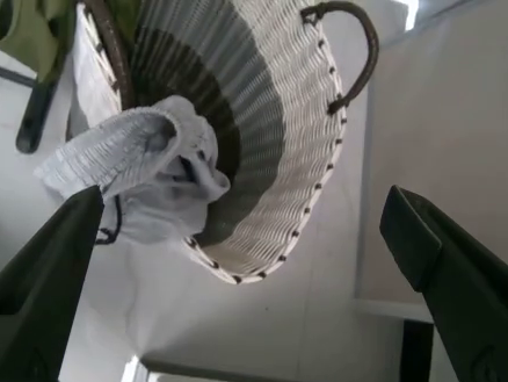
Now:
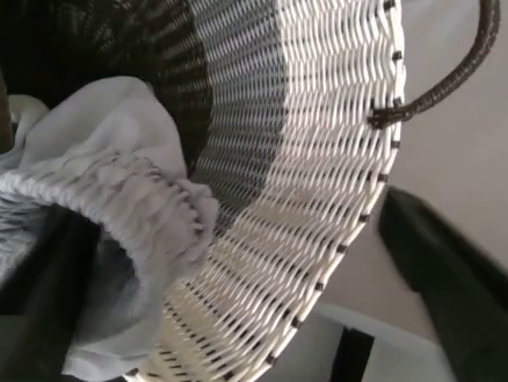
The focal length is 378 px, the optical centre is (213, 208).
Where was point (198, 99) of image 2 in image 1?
[230, 135]
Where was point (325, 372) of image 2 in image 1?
[396, 377]
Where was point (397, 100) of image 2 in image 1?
[339, 95]
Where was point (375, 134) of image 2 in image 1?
[332, 119]
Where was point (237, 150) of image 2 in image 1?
[259, 160]
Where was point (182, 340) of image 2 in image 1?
[228, 263]
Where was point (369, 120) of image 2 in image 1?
[326, 111]
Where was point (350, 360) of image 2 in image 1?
[418, 361]
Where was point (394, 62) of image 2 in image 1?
[331, 73]
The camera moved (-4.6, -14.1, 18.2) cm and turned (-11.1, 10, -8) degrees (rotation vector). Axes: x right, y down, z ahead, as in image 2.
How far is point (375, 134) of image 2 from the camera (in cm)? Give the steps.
Match in image 1: (332, 119)
Lens distortion: small
With the camera's turn undone = (332, 119) rotated by (11.1, -10, 8) degrees = (284, 57)
Disparity in x = 284 - 375 = -91 px
Pixels from centre = 284 - 213 = 71 px
Depth = (focal length * move right - pixels from centre * move ahead) / disparity = (378 * (-4.6) - 71 * 18.2) / (-91) = (-1738.8 - 1292.2) / (-91) = -3031 / (-91) = 33.3 cm
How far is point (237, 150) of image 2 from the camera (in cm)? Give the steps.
Match in image 1: (259, 160)
Lens distortion: small
With the camera's turn undone = (259, 160) rotated by (11.1, -10, 8) degrees = (205, 86)
Disparity in y = 86 - 150 = -64 px
Pixels from centre = 86 - 208 = -122 px
Depth = (focal length * move down - pixels from centre * move ahead) / disparity = (378 * (-14.1) - (-122) * 18.2) / (-64) = (-5329.8 - (-2220.4)) / (-64) = -3109.4 / (-64) = 48.6 cm
